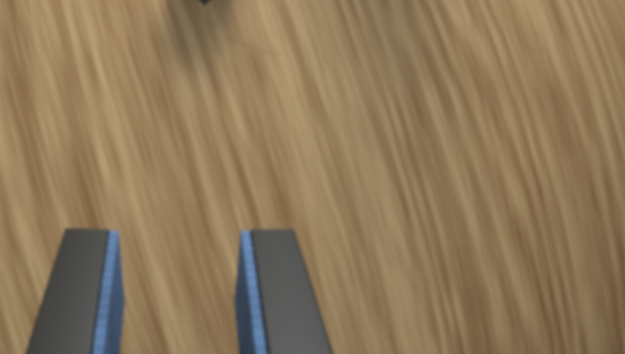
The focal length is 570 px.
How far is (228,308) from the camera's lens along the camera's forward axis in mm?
286

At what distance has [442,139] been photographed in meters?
0.33

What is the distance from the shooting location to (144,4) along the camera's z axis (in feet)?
0.91

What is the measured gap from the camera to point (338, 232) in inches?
12.05

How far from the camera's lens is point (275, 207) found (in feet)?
0.97

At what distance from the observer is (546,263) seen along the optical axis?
1.154 feet

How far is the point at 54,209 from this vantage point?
0.853ft

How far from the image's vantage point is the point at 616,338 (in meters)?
0.37

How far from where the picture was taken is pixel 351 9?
31.4 centimetres
